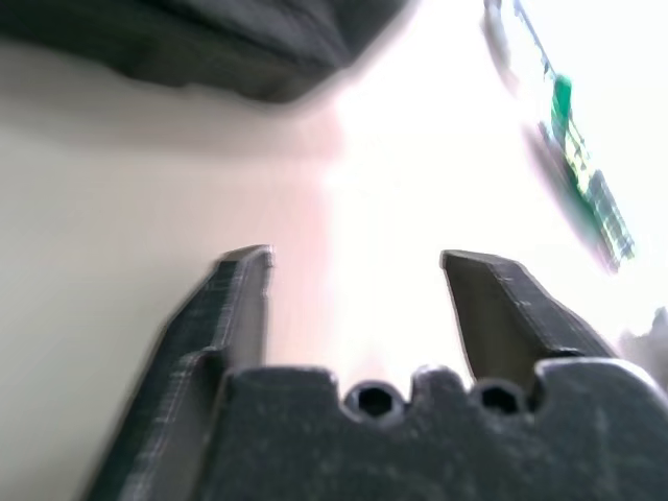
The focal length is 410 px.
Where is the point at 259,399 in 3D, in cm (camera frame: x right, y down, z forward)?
(-0.9, 2.0, 5.5)

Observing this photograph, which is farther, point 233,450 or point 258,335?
point 258,335

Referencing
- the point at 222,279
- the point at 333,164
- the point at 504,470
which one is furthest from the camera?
the point at 333,164

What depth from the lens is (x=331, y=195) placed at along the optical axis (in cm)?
16.0

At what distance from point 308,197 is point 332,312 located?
0.043 m

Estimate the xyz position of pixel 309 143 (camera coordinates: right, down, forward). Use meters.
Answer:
(-0.008, -0.041, 0.162)

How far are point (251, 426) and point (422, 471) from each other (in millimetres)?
21

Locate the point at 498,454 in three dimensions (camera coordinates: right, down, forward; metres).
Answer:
(0.020, 0.025, 0.049)

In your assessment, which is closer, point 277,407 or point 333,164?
point 277,407

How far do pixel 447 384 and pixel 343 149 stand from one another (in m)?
0.136

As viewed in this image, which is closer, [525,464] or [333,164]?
[525,464]

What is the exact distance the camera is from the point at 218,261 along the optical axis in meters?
0.084

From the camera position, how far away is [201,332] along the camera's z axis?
0.065 meters

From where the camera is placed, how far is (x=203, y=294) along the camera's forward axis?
0.239 feet

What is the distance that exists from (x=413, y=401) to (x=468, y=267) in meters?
0.044

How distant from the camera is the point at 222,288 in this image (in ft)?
0.243

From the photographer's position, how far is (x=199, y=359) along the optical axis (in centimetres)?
6.1

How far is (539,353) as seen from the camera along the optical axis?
0.063 meters

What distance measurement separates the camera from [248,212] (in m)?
0.125

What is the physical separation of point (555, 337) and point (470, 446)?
2.4cm

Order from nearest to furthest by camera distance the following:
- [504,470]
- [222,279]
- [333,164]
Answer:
[504,470] → [222,279] → [333,164]

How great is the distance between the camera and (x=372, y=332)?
0.142 metres

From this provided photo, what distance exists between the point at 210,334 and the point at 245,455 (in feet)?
0.070
